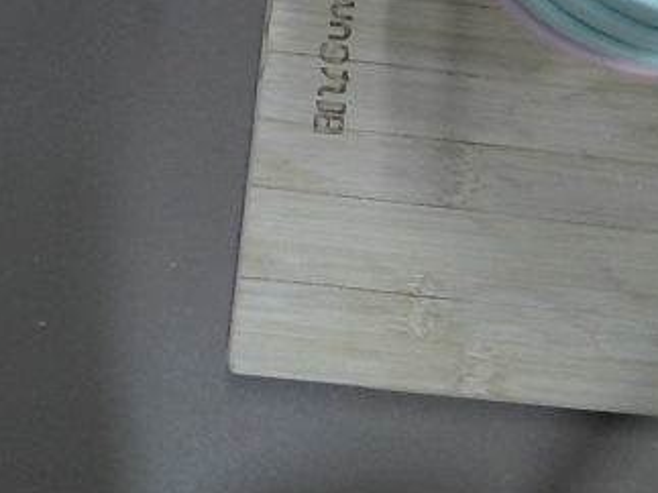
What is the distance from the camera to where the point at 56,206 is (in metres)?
0.32

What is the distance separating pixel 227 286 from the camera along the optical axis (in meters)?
0.33

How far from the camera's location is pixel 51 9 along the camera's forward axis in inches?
12.21

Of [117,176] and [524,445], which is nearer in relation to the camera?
[117,176]

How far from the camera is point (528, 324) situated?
32.7 centimetres

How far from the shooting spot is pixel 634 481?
1.173ft

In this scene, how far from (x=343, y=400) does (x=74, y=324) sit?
0.10 m

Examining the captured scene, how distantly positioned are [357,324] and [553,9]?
13.2cm

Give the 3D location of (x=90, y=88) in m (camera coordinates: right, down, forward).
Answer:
(-0.082, -0.054, 0.315)

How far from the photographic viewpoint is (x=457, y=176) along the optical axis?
0.32m

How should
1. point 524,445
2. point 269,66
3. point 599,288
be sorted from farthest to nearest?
point 524,445 > point 599,288 > point 269,66

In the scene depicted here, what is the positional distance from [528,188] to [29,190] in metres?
0.17

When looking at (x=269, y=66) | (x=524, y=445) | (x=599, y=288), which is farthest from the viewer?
(x=524, y=445)

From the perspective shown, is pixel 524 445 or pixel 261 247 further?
pixel 524 445

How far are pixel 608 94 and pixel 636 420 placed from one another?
120 mm

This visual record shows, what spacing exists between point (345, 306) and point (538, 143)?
8.4 cm

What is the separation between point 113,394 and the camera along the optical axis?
0.33 m

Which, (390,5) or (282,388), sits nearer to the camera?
(390,5)

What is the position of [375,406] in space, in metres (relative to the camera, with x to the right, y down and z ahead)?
(0.016, 0.057, 0.343)

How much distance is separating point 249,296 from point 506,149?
9.9cm

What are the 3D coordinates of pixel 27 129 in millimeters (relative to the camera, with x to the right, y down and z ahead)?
(-103, -40, 315)

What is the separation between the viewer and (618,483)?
0.36 meters

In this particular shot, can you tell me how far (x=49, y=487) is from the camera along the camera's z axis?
33.5cm
